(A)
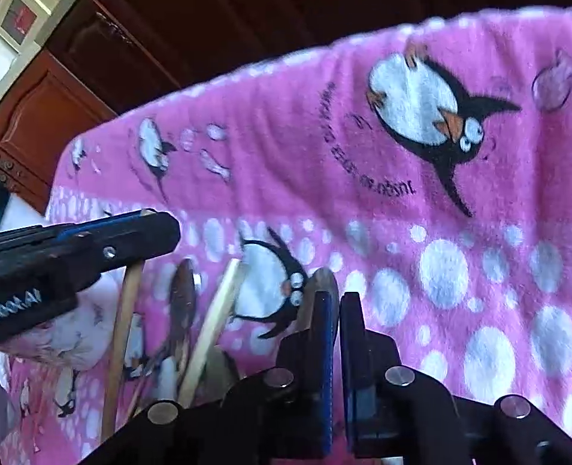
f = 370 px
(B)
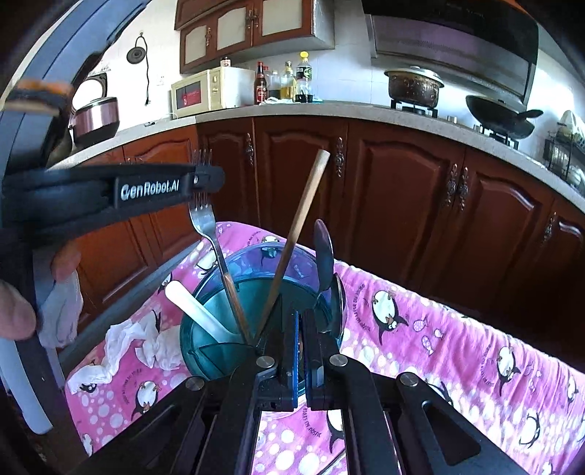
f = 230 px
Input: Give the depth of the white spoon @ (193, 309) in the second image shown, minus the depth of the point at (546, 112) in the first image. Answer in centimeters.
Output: 6.5 cm
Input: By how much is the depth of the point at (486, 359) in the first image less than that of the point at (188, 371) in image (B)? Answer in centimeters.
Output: 12.2 cm
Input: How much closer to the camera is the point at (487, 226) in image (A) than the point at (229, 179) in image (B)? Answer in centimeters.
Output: 94.1 cm
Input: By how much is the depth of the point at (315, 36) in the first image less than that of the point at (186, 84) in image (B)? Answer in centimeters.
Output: 23.1 cm
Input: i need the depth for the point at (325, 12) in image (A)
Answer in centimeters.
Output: 69.1 cm
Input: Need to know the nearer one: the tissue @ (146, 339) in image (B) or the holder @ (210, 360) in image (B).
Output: the holder
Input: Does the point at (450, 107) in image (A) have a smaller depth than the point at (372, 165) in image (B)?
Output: yes
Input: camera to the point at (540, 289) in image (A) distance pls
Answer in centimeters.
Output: 9.9 cm
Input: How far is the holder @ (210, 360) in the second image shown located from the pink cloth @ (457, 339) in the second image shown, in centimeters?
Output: 26.7 cm
